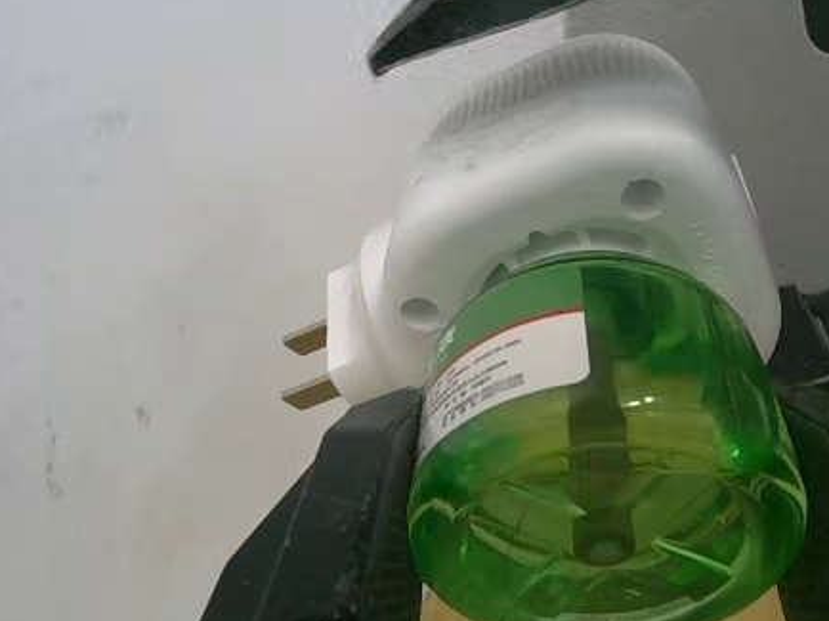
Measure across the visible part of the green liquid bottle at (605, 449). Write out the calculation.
Real size: about 3.6 cm
Edges: (419, 449), (791, 449)
Size in pixels = 791 - 419 = 372 px
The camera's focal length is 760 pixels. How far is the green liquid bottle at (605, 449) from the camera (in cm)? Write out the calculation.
Distance from the camera = focal length * real size / size in pixels = 760 * 3.6 / 372 = 7.4 cm
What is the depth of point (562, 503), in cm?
7.2
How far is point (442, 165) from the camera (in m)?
0.10
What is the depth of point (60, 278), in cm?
19.3
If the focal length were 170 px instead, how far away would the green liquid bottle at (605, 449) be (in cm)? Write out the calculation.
Distance from the camera = focal length * real size / size in pixels = 170 * 3.6 / 372 = 1.6 cm
